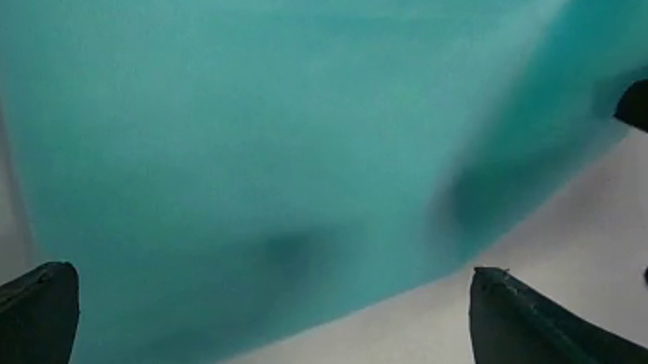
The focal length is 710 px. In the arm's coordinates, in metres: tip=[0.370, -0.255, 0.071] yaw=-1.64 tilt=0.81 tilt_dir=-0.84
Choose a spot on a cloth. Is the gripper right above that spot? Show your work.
Cloth: at (315, 17)
Where the gripper would land: (158, 209)
Offset right in the image ≈ 0.051 m
Offset up in the image ≈ 0.048 m
Image right, in the arm's axes = (cos(yaw), sin(yaw)) = (cos(-1.64), sin(-1.64)) = (-0.069, -0.998)
Image up, in the arm's axes = (-sin(yaw), cos(yaw)) = (0.998, -0.069)
Move = offset right × image right + offset up × image up = 0.051 × (-0.069, -0.998) + 0.048 × (0.998, -0.069) = (0.044, -0.054) m
Goal = tip + move = (0.370, -0.255) + (0.044, -0.054) = (0.414, -0.309) m
Length of the move = √(0.044² + (-0.054)²) = 0.070 m
Lined up (within 0.02 m)? 0.070 ≥ 0.02, so no
